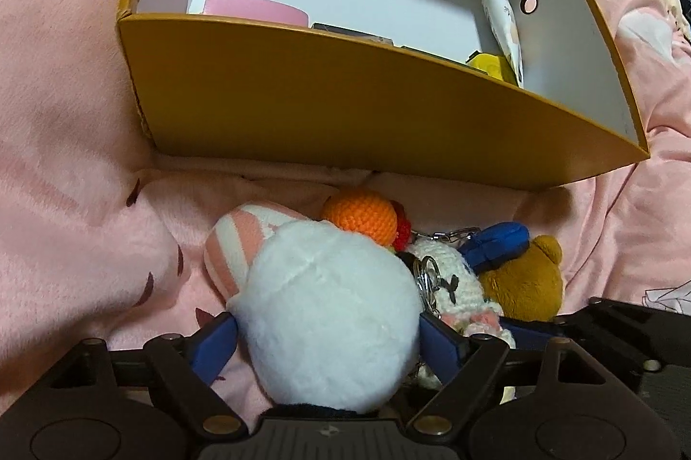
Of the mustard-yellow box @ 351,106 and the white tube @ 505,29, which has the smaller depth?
The mustard-yellow box
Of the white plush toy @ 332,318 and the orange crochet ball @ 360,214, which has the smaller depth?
The white plush toy
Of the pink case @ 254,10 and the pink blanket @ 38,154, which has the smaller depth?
The pink blanket
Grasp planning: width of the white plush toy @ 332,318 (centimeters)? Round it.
7 centimeters
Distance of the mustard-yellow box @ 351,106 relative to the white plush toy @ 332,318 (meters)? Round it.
0.08 meters
